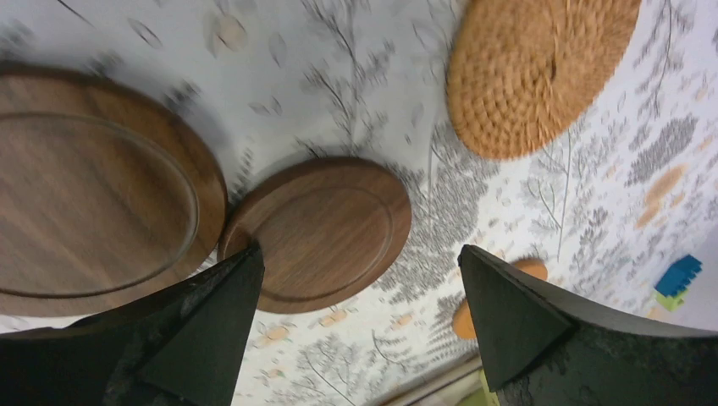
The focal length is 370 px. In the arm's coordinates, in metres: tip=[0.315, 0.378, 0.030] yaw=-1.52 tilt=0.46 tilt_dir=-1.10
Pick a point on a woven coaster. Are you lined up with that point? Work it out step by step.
Woven coaster: pixel (539, 50)
Where the gripper would land: (346, 229)
Offset right in the image ≈ 0.088 m
Offset up in the image ≈ 0.064 m
Image right, in the arm's axes = (cos(yaw), sin(yaw)) = (cos(-1.52), sin(-1.52)) = (0.051, -0.999)
Image up, in the arm's axes = (-sin(yaw), cos(yaw)) = (0.999, 0.051)
Move = offset right · image right + offset up · image up = 0.088 · (0.051, -0.999) + 0.064 · (0.999, 0.051) = (0.068, -0.085) m
Target = tip + move = (0.315, 0.378) + (0.068, -0.085) = (0.383, 0.293) m
Length of the move = √(0.068² + (-0.085)²) = 0.109 m
Lined up (within 0.02 m)? 0.109 ≥ 0.02, so no
